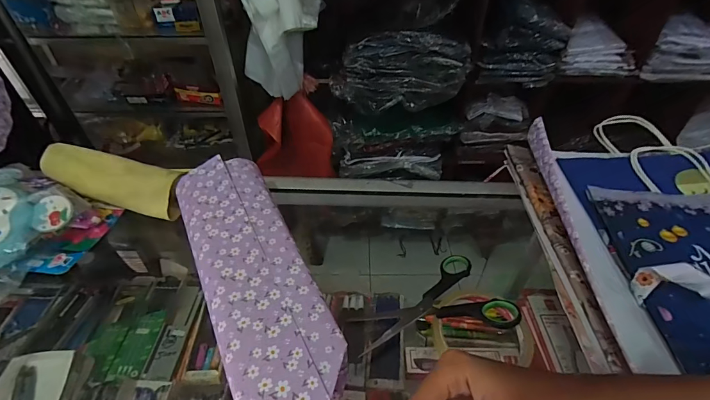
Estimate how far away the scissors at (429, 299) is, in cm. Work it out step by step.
Edge pixels: (358, 354), (520, 321)
True size across the view ≈ 16.3 cm
Size in the image = sqrt((520 - 358)^2 + (354 - 321)^2) = 165 px
Focal length ≈ 360 px
Depth = focal length * true size / size in the image = 360 * 16.3 / 165 = 35.6 cm
